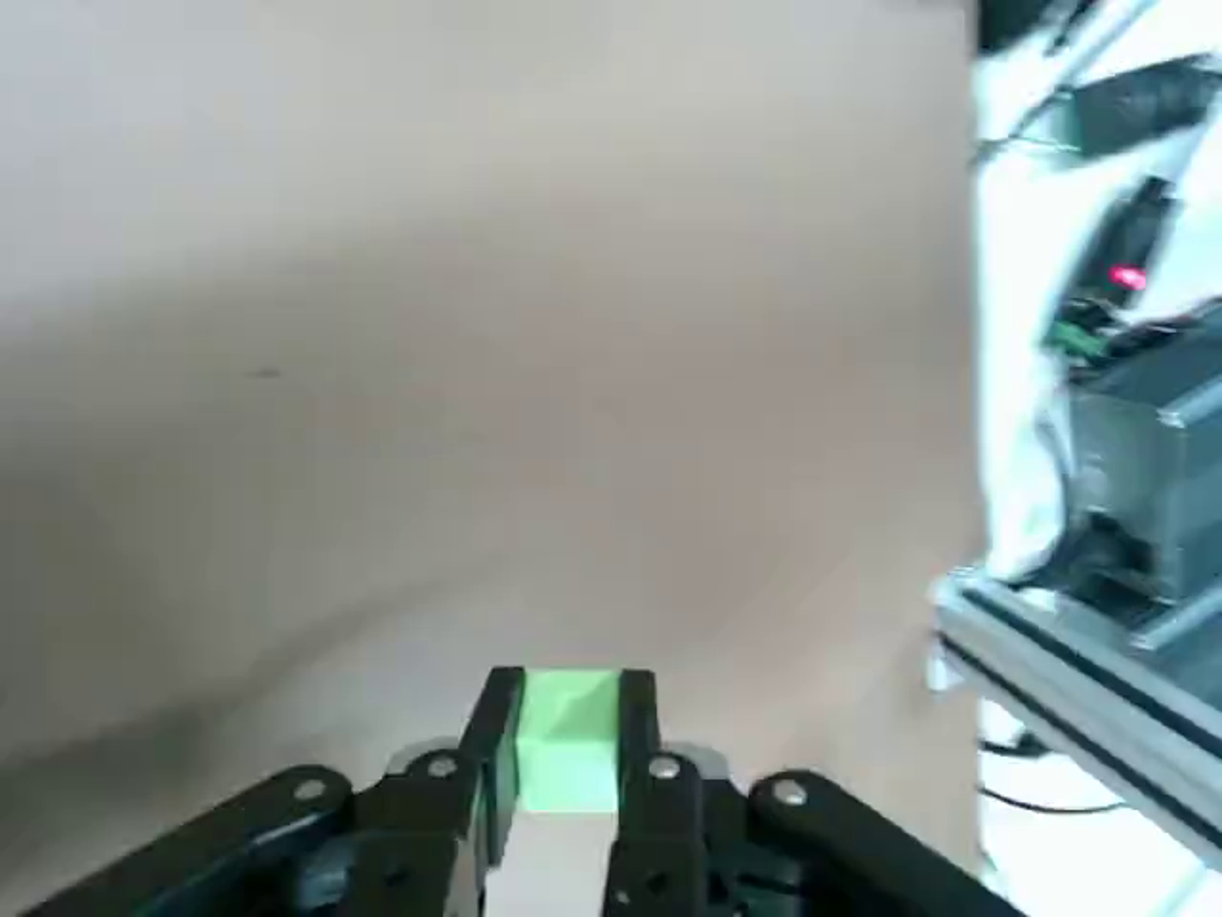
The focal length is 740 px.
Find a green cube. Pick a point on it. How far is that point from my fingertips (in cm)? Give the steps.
Where the fingertips would meet: pixel (575, 709), depth ≈ 15.6 cm
Green cube: pixel (566, 742), depth ≈ 13.0 cm
Forward = object depth − fingertip depth = 13.0 − 15.6 = -2.6 cm
Right of the fingertips ≈ 0.0 cm
Down from the fingertips ≈ -0.3 cm
Total distance = √(forward² + right² + down²) = √((-2.6)² + 0.0² + (-0.3)²) = 2.6 cm
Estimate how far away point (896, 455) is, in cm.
36.3
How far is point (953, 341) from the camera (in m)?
0.353
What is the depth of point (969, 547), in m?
0.402
